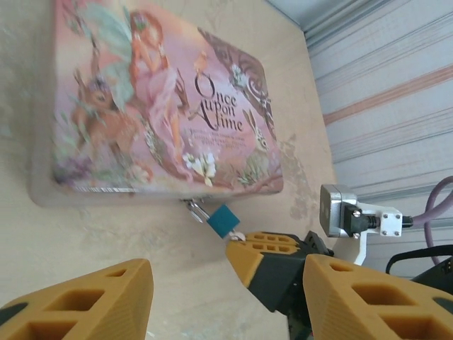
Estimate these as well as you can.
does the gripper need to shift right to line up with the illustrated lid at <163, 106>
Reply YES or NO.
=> NO.
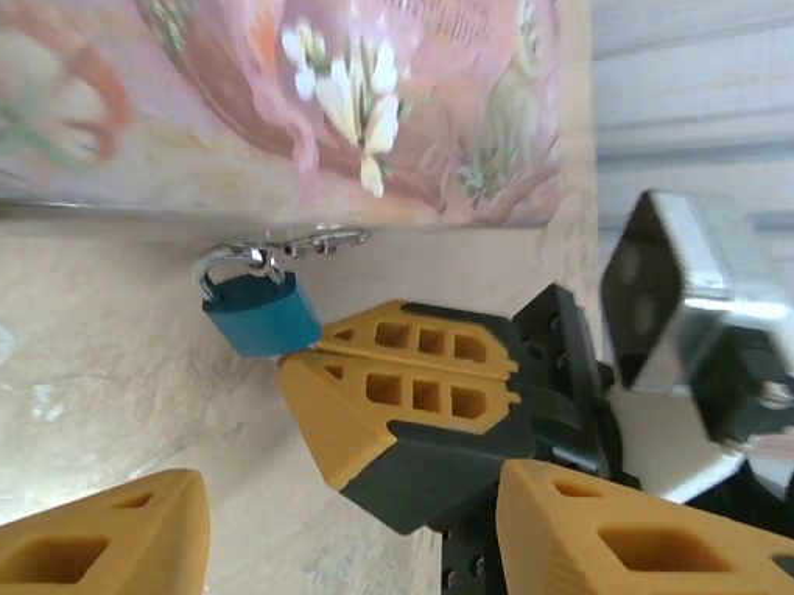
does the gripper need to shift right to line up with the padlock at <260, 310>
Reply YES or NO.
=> NO.
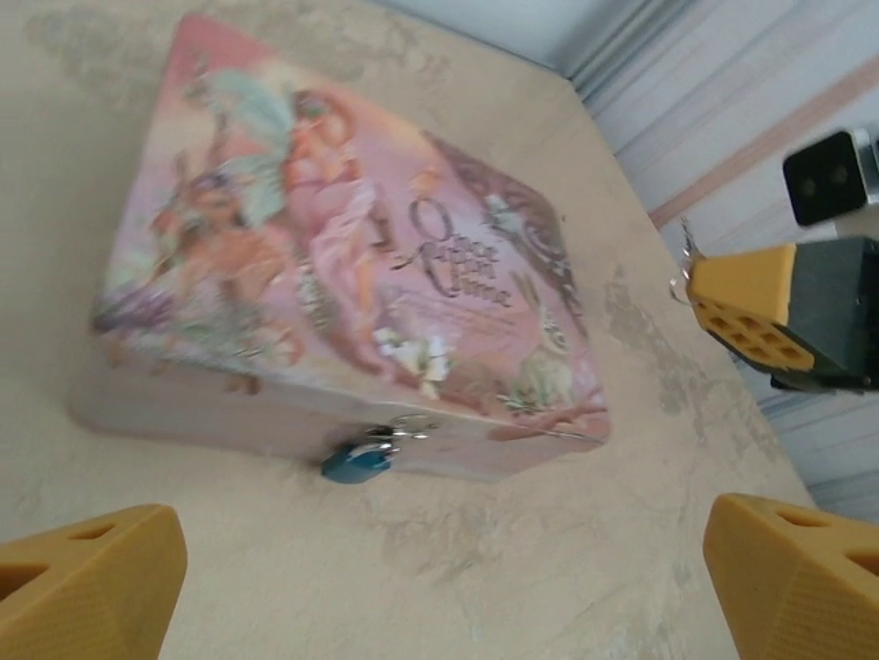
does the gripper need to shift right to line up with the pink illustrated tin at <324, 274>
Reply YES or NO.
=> NO.
